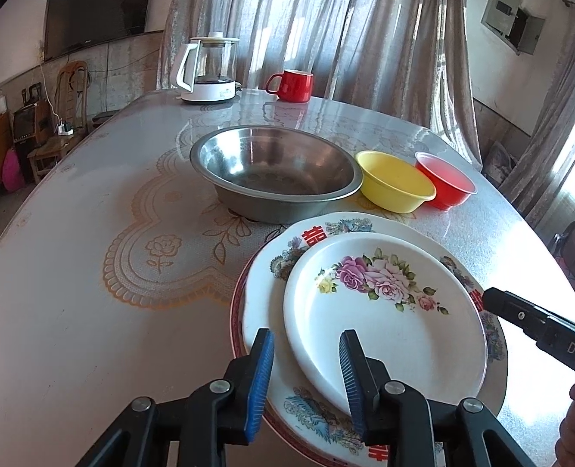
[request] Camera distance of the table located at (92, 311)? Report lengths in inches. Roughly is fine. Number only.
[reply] 6
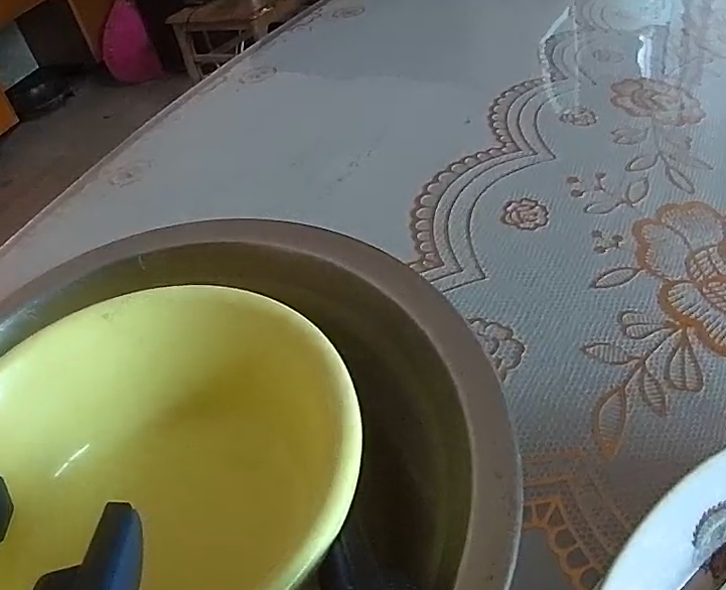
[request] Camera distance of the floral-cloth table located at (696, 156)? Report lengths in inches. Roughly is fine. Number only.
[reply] 11
